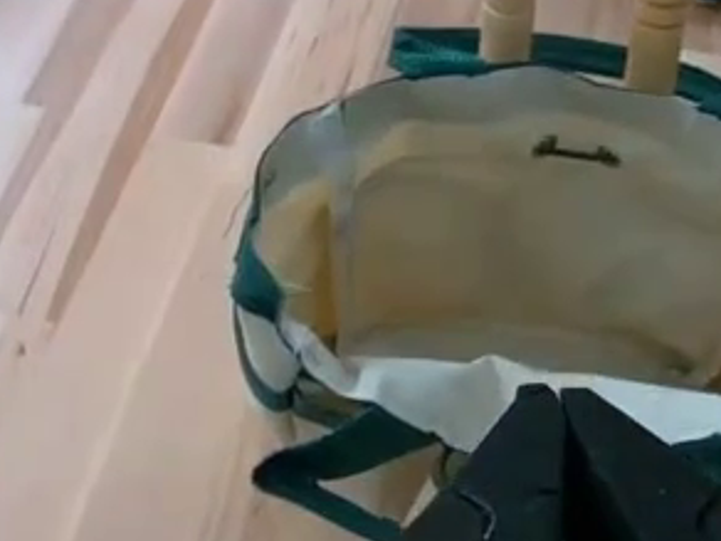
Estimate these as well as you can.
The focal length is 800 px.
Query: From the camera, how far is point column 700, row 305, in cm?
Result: about 31.2 centimetres
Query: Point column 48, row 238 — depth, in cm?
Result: about 40.4 centimetres
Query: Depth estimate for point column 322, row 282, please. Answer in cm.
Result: about 27.9 centimetres
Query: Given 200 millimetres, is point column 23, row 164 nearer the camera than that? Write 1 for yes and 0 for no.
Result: 0
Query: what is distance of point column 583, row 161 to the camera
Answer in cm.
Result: about 27.5 centimetres
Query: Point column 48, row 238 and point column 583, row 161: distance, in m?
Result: about 0.260 metres
